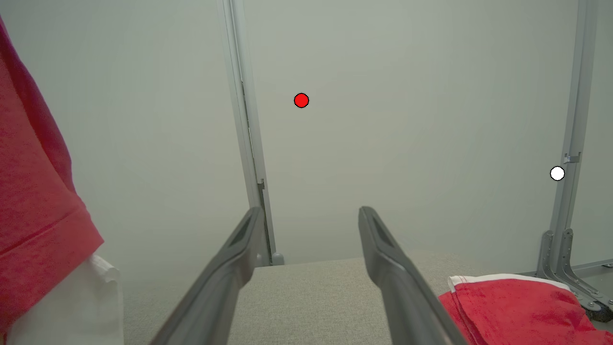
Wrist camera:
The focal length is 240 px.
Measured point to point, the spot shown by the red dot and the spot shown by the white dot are 84 centimetres apart.
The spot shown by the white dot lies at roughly 73 centimetres from the camera.
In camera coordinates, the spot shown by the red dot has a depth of 69 centimetres.
